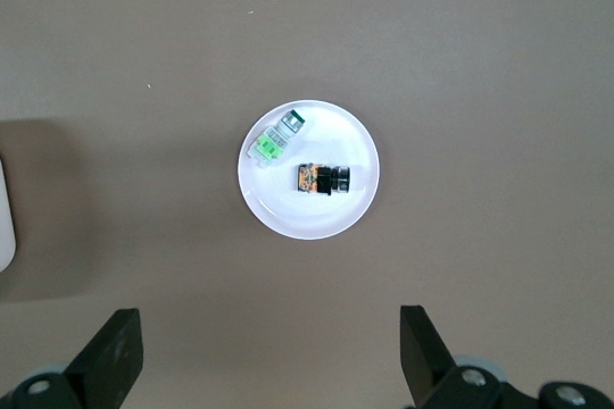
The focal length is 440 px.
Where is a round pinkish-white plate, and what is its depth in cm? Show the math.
Location: (308, 210)
Edges: (238, 169), (380, 169)
Apparent size = 380 − 238 = 142 px
Real size ≈ 18.8 cm
Depth = focal length × real size ÷ apparent size = 440 × 18.8 ÷ 142 = 58.3 cm
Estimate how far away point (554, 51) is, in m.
0.565
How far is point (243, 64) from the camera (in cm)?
58.3
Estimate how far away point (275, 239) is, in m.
0.609
